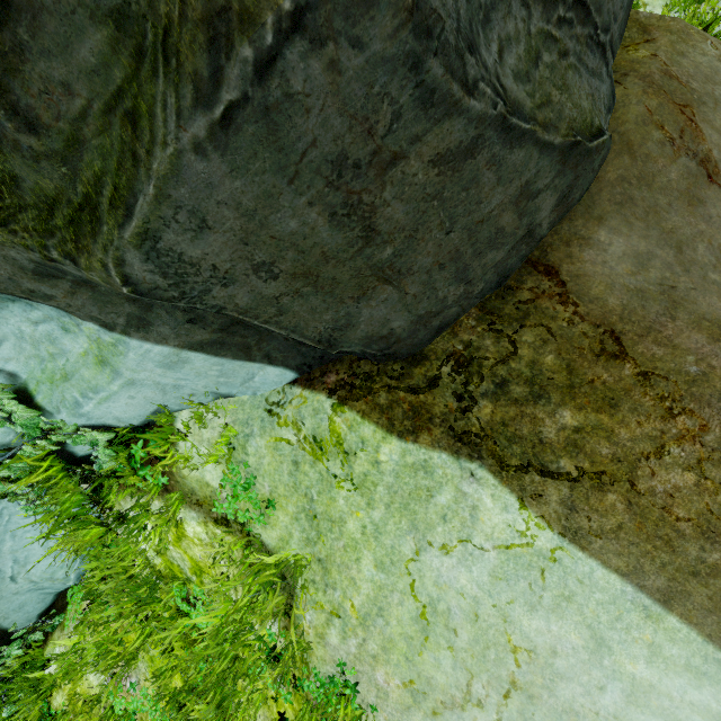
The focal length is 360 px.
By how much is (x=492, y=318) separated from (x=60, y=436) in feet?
12.2

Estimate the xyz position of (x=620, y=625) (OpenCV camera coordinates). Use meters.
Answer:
(1.76, 1.79, 2.44)

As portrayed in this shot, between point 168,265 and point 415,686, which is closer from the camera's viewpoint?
point 168,265

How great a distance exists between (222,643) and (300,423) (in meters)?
2.26

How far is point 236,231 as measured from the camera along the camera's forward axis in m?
1.66

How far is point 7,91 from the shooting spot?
4.39ft

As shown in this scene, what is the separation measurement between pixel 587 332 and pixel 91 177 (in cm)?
317

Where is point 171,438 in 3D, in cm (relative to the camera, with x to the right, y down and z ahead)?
(-162, 67, 310)

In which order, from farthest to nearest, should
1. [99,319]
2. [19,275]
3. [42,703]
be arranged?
[42,703], [99,319], [19,275]

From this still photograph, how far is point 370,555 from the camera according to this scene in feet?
9.55

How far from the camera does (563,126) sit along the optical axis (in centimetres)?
196

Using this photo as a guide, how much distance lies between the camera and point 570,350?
9.02 feet

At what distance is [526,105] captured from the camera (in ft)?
5.88

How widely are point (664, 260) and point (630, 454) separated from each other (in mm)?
1600

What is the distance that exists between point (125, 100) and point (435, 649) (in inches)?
148

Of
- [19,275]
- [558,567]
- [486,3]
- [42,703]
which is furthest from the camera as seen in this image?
[42,703]

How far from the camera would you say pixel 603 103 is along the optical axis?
7.54 ft

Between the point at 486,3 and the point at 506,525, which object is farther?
the point at 506,525

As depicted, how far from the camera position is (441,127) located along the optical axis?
1.58m

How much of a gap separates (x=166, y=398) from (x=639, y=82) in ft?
15.5

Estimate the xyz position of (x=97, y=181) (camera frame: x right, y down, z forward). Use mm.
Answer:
(-1095, -743, 1501)

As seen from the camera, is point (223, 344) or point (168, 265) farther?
point (223, 344)

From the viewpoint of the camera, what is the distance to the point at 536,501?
2656 mm
